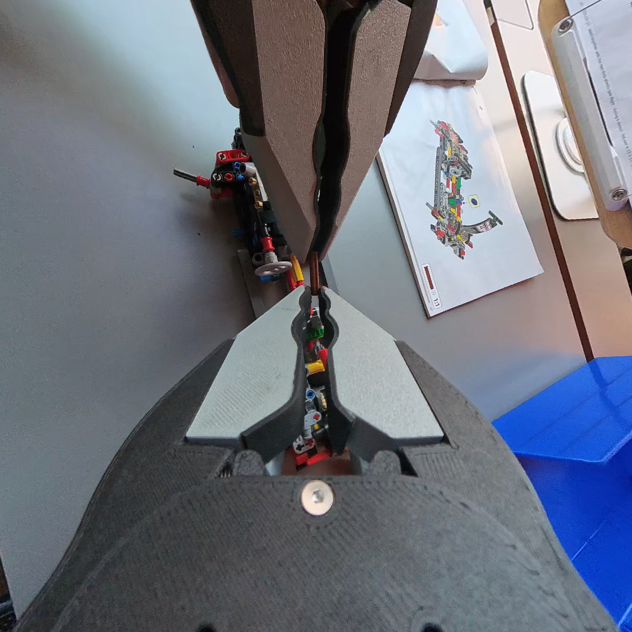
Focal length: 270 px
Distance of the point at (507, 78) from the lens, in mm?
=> I'd say 365 millimeters.
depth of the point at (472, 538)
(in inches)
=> Around 1.8 inches.
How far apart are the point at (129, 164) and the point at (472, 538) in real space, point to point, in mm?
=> Straight line: 250 millimeters.
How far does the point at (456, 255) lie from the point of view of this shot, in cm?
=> It's roughly 28.5 centimeters from the lens.
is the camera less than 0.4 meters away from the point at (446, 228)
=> yep
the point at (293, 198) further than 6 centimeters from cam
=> yep
